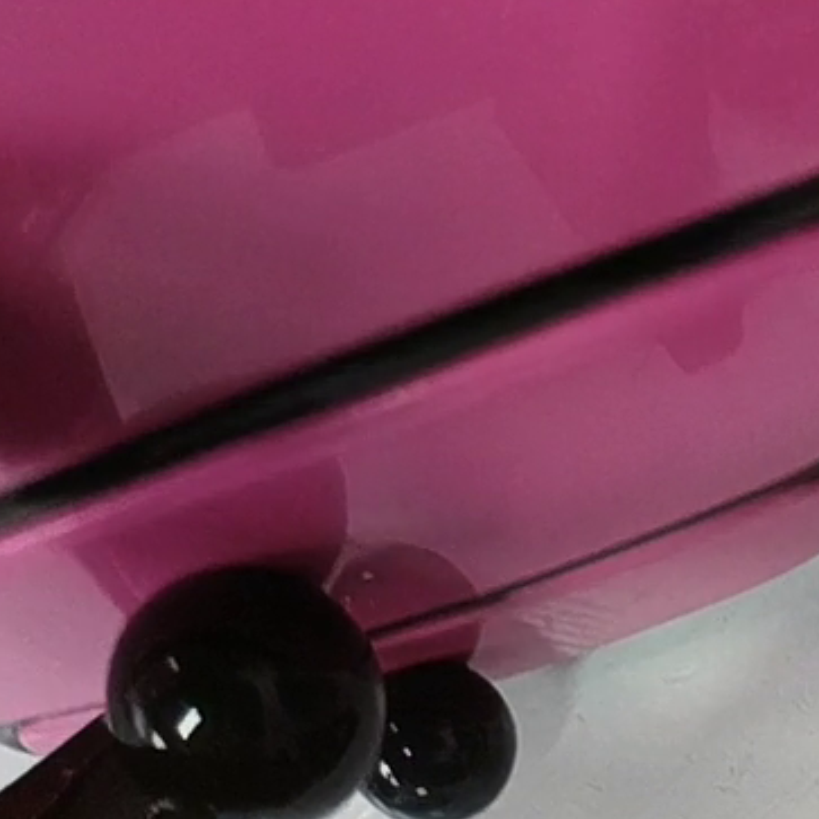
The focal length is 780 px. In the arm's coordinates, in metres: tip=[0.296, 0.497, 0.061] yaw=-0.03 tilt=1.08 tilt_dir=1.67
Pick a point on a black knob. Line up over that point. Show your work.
Black knob: pixel (247, 693)
Where the gripper would land: (600, 751)
Gap right in the picture ≈ -0.020 m
Gap up in the picture ≈ -0.003 m
Picture right, in the arm's axes = (cos(yaw), sin(yaw)) = (cos(-0.03), sin(-0.03)) = (1.000, -0.030)
Picture up, in the arm's axes = (-sin(yaw), cos(yaw)) = (0.030, 1.000)
Move = gap right * picture right + gap up * picture up = -0.020 * (1.000, -0.030) + (-0.003) * (0.030, 1.000) = (-0.020, -0.002) m
Target = tip + move = (0.296, 0.497) + (-0.020, -0.002) = (0.276, 0.495) m
Length of the move = sqrt((-0.020)^2 + (-0.002)^2) = 0.02010 m
Lined up before the move (within 0.02 m)? 0.02010 >= 0.02, so no
